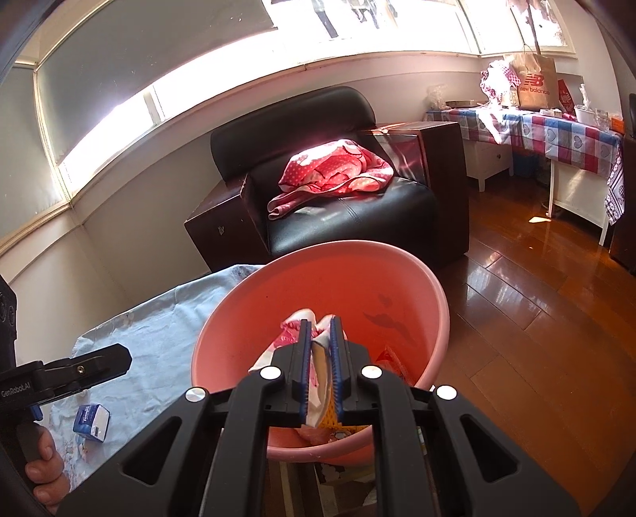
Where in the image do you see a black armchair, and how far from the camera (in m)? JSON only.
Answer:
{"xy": [338, 214], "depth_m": 0.741}

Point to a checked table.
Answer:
(557, 131)

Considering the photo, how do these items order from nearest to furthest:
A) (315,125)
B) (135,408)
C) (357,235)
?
1. (135,408)
2. (357,235)
3. (315,125)

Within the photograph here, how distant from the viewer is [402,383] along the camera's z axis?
7.3 centimetres

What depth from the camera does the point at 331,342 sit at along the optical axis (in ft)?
0.33

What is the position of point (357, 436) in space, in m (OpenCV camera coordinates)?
(0.020, 0.089, 0.101)

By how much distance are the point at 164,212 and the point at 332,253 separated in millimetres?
1275

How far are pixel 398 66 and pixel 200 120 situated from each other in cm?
121.6

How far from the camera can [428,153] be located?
2.111ft

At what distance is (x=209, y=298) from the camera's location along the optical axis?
0.34 metres

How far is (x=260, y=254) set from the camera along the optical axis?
677 mm

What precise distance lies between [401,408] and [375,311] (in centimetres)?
24.3

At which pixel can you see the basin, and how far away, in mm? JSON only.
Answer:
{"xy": [397, 259], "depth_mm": 221}

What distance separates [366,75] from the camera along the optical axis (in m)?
1.10

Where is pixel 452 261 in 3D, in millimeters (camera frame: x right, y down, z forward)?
(533, -4, 878)

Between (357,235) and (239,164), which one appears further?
(239,164)

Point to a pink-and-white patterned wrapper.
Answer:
(286, 335)

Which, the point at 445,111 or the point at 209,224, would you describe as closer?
the point at 209,224

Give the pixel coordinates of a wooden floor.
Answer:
[536,338]

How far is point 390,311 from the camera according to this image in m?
0.28

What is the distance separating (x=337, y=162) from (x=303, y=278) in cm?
70.8

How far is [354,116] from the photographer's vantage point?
1.03 meters
